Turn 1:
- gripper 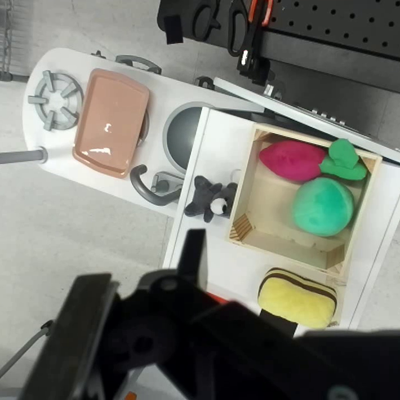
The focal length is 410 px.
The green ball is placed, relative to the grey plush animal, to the right in this shot.
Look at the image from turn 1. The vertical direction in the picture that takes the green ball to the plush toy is down.
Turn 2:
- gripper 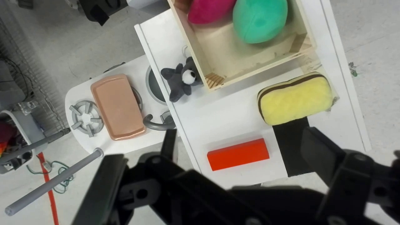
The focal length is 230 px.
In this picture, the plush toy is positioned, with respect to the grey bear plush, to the right.
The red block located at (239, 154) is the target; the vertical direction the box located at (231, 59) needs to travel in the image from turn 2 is down.
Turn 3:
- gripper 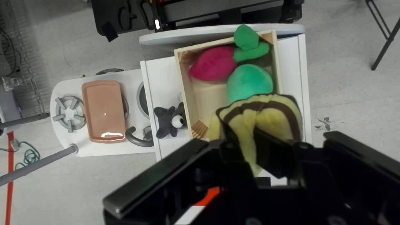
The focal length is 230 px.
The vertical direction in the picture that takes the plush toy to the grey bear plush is down.
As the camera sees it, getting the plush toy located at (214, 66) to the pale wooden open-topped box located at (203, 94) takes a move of 1.4cm to the left, 3.3cm down and 6.5cm forward.
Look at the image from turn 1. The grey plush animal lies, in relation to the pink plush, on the left side of it in the image.
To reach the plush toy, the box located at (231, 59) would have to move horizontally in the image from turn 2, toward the right.
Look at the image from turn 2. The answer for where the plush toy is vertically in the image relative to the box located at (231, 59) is down.
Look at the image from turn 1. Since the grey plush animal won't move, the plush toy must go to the left in the image to meet it.
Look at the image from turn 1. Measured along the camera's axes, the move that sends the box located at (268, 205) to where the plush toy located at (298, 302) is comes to 3.1cm to the right, 10.7cm down and 3.9cm back.
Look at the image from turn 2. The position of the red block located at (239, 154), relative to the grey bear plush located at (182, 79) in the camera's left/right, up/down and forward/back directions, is 8.4cm to the right, 11.1cm down and 3.3cm forward.
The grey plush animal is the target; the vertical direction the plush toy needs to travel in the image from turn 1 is up.
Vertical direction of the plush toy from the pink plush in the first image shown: down
